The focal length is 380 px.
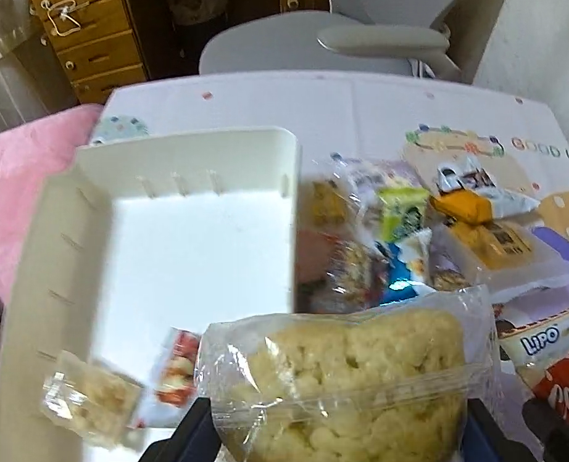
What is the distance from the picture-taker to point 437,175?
0.401 meters

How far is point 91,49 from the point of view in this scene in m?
1.144

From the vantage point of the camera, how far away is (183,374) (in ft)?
0.829

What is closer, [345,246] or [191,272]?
[345,246]

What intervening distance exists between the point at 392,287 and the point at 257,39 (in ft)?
2.652

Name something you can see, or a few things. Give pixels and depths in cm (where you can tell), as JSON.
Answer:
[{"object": "clear-wrapped crumbly square", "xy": [95, 407]}, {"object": "red-and-white sachet", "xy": [176, 370], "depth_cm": 25.4}, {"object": "patterned table mat", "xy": [398, 117], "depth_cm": 44.8}, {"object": "white tray", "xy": [188, 234], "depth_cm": 37.4}]

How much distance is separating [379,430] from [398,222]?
0.854 feet

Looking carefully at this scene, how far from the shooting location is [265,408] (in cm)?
9.1

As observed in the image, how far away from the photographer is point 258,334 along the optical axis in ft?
0.333

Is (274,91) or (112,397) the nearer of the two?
(112,397)

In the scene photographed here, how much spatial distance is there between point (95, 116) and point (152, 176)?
44.7 centimetres

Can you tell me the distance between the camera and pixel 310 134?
436 mm

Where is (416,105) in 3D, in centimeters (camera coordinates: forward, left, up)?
(46.1, -16.6, 17.1)

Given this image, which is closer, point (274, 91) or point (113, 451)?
point (113, 451)

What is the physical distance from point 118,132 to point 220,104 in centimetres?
13.8

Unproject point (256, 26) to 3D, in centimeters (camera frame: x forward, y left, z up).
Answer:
(91.1, 8.9, 54.9)

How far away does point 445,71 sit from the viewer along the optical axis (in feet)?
2.141

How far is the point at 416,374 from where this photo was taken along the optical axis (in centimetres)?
9.1
